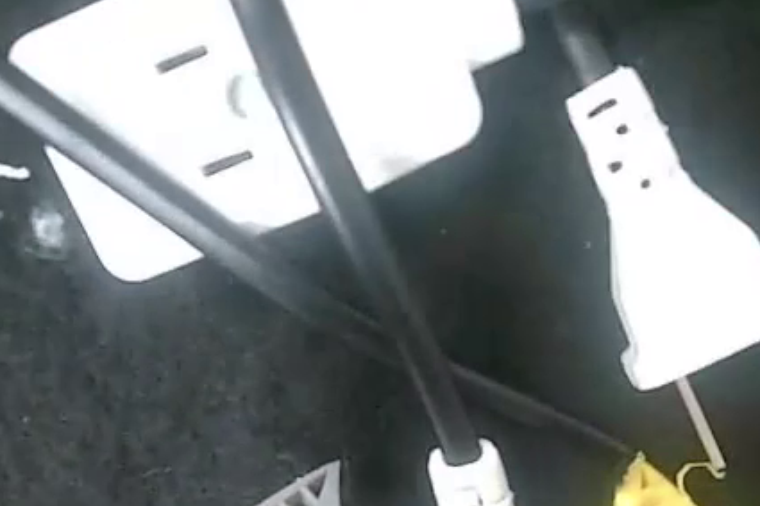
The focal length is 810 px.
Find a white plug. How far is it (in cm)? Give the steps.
Position in the image: (701, 294)
Edges: (621, 318), (743, 222)
Size in the image = sqrt((743 - 621)^2 + (318 - 222)^2) = 155 px
True size: about 1.7 cm
Distance = focal length * true size / size in the image = 810 * 1.7 / 155 = 8.9 cm
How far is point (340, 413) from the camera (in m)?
0.121
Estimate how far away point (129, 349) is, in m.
0.122
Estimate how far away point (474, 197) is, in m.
0.110
